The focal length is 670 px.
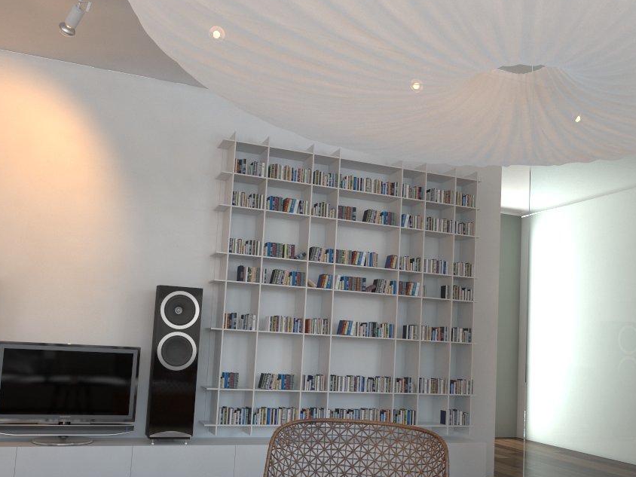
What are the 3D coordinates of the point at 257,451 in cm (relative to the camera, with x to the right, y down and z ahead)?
(-40, 139, 431)

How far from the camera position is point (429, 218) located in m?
5.15

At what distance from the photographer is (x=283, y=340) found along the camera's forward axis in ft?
15.9

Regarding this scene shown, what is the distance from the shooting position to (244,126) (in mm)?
4952

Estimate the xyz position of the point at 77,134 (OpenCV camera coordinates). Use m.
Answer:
(-1.60, -0.69, 4.54)

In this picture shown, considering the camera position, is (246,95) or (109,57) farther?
(109,57)

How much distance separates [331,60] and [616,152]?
29.6 inches

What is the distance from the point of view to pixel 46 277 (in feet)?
14.3

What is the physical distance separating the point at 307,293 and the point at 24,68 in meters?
2.41

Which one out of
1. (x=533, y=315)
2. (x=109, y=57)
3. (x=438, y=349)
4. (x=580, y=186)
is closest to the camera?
(x=580, y=186)

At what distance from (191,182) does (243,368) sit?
1.37 meters

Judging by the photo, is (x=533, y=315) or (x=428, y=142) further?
(x=533, y=315)

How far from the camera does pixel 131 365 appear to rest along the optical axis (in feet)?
14.0

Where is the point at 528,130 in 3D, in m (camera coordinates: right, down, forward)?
(0.44, -0.22, 1.38)

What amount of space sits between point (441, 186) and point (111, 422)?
10.1 feet

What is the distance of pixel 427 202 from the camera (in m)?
5.15

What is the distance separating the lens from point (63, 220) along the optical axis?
14.6ft

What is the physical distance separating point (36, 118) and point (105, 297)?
124 cm

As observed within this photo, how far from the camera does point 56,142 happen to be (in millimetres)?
4491

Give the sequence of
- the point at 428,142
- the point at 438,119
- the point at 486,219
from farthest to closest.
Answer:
the point at 486,219 → the point at 428,142 → the point at 438,119

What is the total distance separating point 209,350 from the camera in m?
4.64

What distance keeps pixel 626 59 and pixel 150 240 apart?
3948mm
